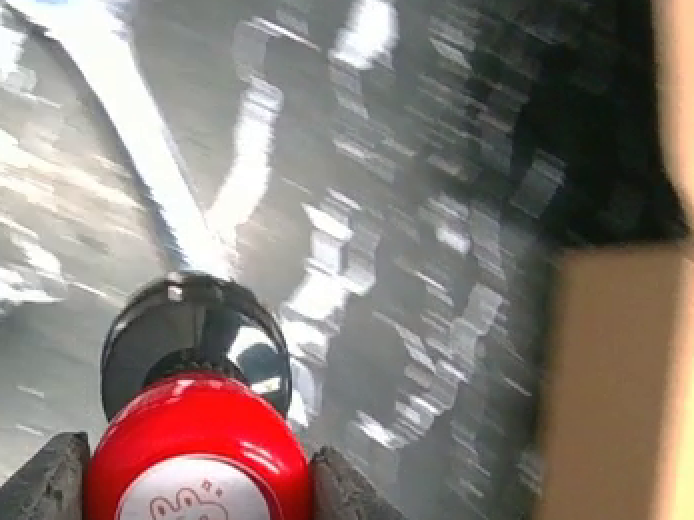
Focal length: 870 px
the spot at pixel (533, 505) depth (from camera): 378 mm
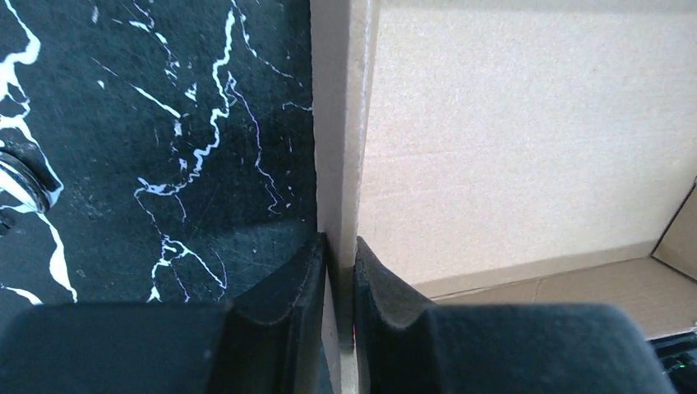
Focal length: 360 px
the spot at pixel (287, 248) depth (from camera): 179 mm
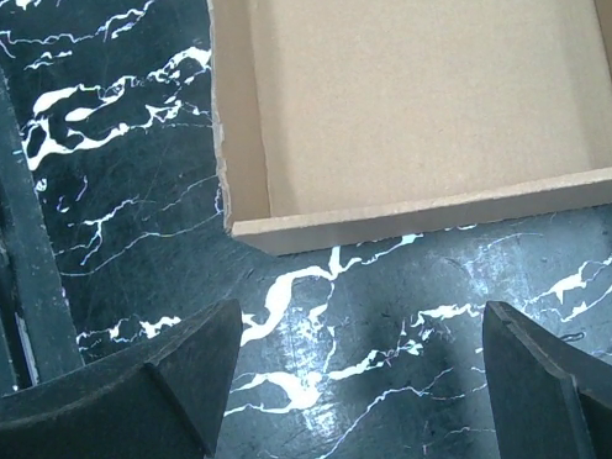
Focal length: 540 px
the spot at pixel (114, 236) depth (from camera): 294 mm
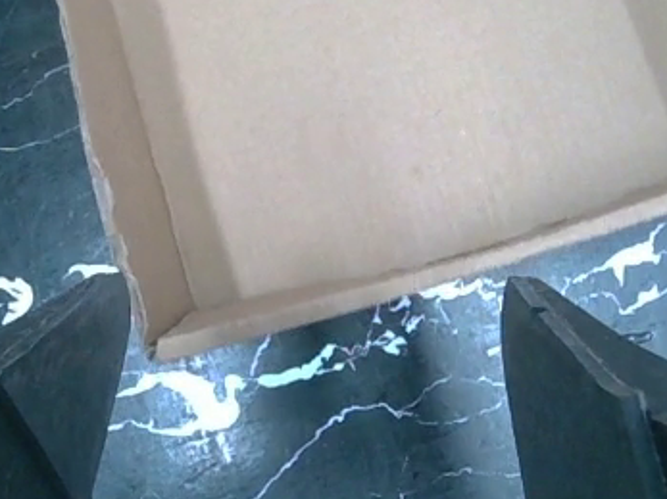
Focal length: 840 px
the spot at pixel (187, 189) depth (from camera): 263 mm
